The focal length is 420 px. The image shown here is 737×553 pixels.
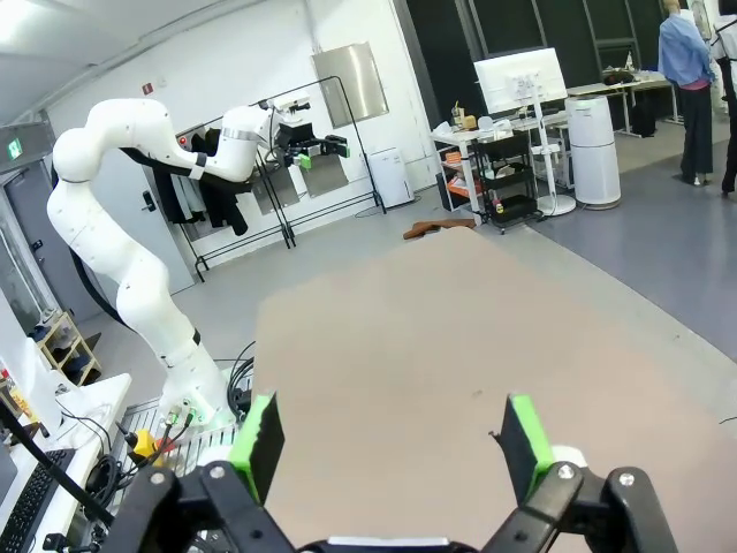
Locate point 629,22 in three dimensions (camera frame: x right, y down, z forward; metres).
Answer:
(3.532, -3.577, 3.907)

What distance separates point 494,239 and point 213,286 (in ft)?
8.736

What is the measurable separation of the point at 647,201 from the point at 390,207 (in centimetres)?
252.0

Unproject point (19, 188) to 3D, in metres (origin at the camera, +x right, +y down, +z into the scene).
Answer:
(-3.911, -1.098, 3.288)

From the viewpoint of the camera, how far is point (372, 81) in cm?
386.4

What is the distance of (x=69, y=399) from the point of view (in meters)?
1.043

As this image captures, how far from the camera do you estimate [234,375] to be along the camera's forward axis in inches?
37.92

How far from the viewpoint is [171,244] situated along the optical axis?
150.72 inches

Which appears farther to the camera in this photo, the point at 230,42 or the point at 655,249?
the point at 230,42

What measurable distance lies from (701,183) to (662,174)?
1.426ft

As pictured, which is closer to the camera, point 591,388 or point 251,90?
point 591,388

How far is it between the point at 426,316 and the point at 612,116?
16.761 feet

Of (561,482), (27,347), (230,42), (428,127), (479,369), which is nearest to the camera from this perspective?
(561,482)

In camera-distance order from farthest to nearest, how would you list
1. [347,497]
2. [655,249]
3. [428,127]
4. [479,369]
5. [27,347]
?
[428,127]
[655,249]
[27,347]
[479,369]
[347,497]

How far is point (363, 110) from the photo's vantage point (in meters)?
3.960

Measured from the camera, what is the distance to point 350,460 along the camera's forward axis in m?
0.520

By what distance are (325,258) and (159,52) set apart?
274.0 cm

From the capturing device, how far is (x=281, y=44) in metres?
3.535

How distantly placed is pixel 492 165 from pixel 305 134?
2.399 m

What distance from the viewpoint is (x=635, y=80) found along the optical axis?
3887 millimetres

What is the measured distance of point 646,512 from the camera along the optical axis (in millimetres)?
70

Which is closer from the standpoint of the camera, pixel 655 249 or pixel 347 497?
pixel 347 497

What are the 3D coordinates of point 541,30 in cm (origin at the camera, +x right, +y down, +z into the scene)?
(203.7, -301.0, 386.8)
